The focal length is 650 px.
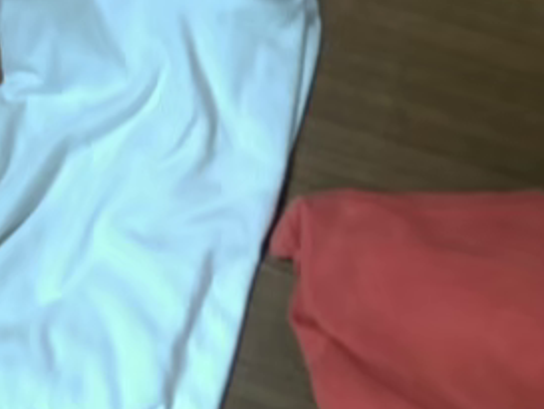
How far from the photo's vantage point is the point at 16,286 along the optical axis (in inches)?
10.70

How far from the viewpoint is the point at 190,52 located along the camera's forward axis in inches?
11.25

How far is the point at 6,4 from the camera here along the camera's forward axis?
29.3 centimetres

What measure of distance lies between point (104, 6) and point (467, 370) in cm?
22.2

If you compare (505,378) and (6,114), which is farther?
(6,114)

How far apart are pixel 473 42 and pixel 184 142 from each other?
144 mm

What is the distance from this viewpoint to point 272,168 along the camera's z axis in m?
0.283

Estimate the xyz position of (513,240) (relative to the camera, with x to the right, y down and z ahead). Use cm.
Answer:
(10.5, 1.6, 27.9)

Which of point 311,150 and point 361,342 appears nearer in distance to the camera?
point 361,342

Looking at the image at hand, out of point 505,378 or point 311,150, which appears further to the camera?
point 311,150

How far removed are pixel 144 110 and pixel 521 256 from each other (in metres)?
0.175

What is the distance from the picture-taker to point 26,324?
0.266 meters

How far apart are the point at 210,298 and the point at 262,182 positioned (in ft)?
0.178

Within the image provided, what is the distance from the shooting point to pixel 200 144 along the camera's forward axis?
28.1 cm

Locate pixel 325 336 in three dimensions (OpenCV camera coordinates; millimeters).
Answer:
(23, 55, 270)

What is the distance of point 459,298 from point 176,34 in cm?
16.7

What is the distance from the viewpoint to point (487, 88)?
299 mm

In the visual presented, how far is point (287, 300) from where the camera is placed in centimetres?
27.4

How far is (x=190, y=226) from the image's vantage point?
10.81 inches

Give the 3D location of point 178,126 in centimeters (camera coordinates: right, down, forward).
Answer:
(-4.0, -3.3, 28.2)

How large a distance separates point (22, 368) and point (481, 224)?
201mm
